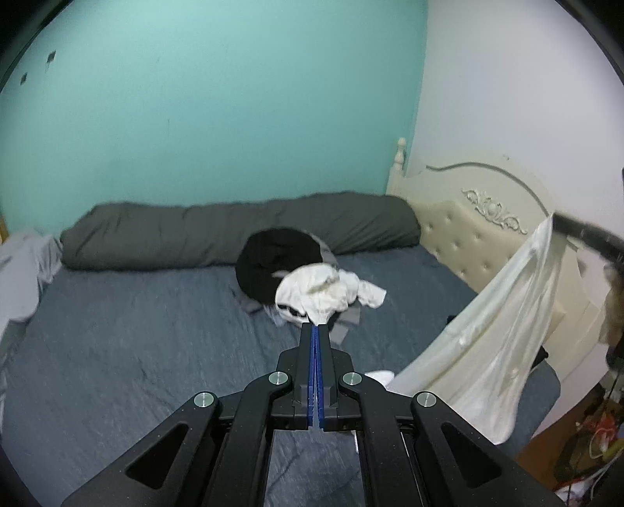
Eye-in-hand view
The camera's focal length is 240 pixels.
1. In terms of distance from the camera, by what margin does the spot at 126,203 exceed the bed located at 137,332?
(A) 13 cm
(B) 129 cm
(C) 60 cm
(D) 28 cm
D
2. Can you tell how far the spot at 370,338 is from the camera?
(A) 121 cm
(B) 73 cm
B
3. I'd like to know the distance between the spot at 191,121 and the bed located at 137,332.
(A) 92 cm
(B) 175 cm
A
4. What's the 3D distance the spot at 428,323 to the spot at 370,338?
(A) 11 cm
(B) 25 cm
(C) 54 cm
(D) 119 cm
B
5. what is distance between the spot at 126,203 and the spot at 141,227
(A) 23 cm
(B) 108 cm
(C) 50 cm
(D) 10 cm
A
6. Find the real distance, not the image one, between the spot at 365,218 and the spot at 458,250.
(A) 48 cm
(B) 70 cm
A
